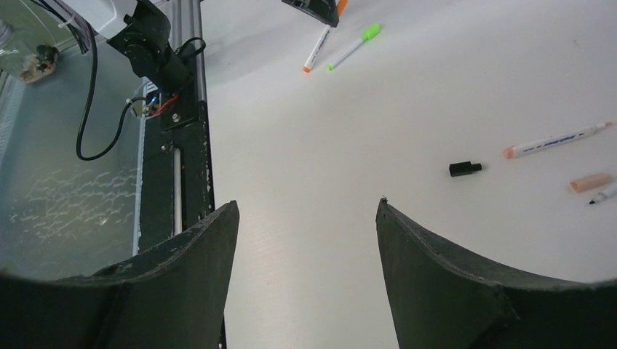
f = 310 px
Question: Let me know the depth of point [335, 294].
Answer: 13.7 inches

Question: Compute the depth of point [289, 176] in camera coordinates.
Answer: 17.0 inches

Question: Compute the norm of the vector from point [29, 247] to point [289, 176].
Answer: 17.9 inches

